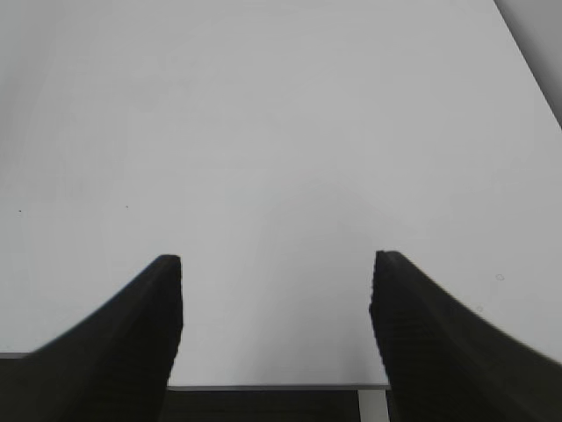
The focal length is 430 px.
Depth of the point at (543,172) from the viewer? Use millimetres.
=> The camera is 450 mm from the point at (543,172).
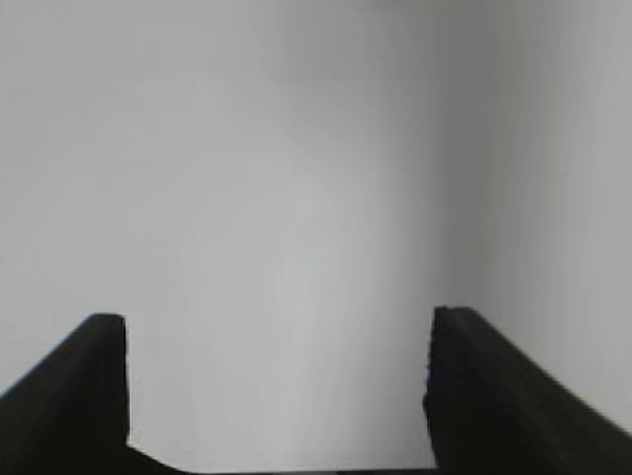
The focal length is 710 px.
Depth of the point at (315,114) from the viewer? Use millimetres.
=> The camera is 327 mm from the point at (315,114).
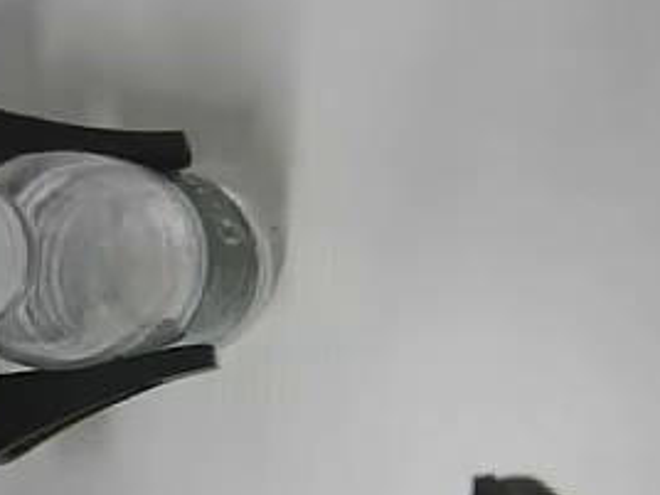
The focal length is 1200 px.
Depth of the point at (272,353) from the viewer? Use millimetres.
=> The camera is 407 mm from the point at (272,353).
